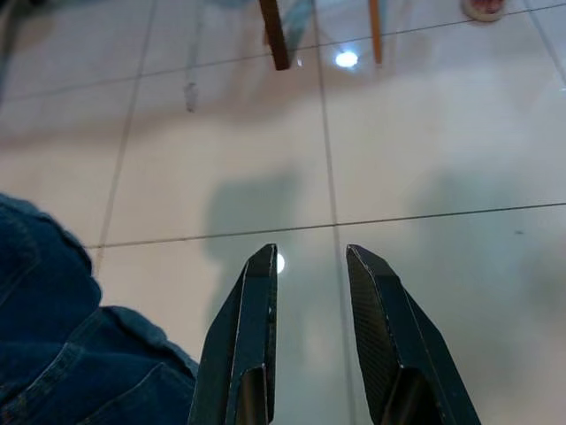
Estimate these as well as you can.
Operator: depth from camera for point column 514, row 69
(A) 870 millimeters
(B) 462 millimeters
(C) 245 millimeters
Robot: A
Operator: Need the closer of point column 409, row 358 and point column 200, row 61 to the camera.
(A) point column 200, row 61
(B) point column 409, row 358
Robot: B
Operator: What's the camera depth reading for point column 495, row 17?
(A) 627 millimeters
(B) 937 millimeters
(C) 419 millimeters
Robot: B
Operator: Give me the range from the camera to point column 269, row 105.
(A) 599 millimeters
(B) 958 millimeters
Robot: B
